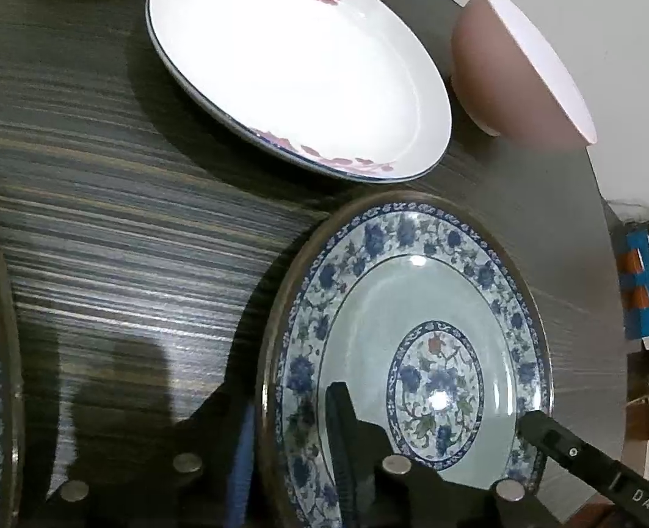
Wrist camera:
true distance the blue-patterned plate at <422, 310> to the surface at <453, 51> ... 0.207 meters
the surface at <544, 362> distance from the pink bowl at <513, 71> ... 0.186 meters
